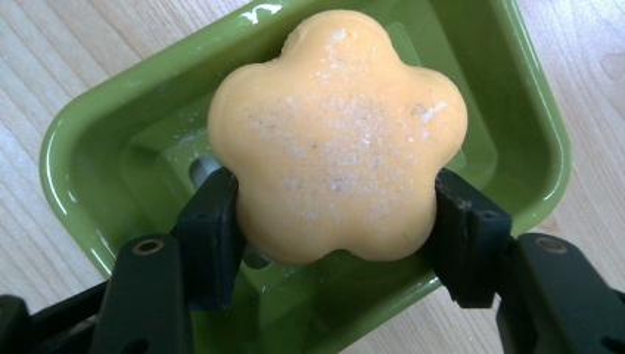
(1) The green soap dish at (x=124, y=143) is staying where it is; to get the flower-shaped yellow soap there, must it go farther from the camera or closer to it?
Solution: farther
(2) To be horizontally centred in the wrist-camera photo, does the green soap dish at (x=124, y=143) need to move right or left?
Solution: right
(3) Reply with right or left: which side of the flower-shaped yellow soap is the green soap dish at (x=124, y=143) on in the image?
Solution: left
